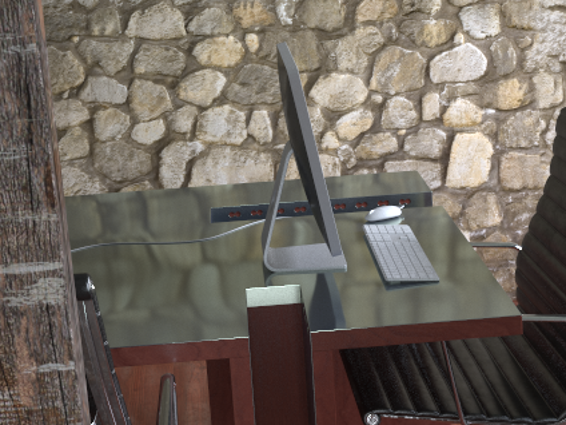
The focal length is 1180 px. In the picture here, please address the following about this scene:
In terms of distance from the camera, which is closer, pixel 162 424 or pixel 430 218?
pixel 162 424

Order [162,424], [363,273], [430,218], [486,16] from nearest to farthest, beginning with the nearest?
[162,424]
[363,273]
[430,218]
[486,16]

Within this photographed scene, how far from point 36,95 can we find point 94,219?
188cm

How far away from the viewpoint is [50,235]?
144 centimetres

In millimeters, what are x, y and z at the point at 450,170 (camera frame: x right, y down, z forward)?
(627, -157, 4418)

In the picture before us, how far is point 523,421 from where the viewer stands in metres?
2.56

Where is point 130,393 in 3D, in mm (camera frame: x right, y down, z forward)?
(-508, 602, 3934)

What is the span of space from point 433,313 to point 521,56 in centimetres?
218

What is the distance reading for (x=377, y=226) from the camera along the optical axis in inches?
117

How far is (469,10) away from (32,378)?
309cm

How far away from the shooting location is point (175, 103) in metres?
4.30

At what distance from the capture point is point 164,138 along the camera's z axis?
4337mm

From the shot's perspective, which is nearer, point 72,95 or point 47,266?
point 47,266

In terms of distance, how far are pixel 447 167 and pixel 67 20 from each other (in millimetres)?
1488

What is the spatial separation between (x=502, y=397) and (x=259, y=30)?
201cm

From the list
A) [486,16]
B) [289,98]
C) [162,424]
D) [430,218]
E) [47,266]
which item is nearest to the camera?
[47,266]

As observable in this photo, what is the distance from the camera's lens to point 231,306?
2.49m

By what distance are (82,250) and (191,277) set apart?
1.32 feet

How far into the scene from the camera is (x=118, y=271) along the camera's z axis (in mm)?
2779

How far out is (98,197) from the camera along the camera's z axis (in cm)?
351

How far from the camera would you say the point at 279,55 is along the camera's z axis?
107 inches

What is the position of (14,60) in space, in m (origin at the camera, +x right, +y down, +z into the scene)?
(-0.31, -0.18, 1.38)

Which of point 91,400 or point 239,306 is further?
point 239,306
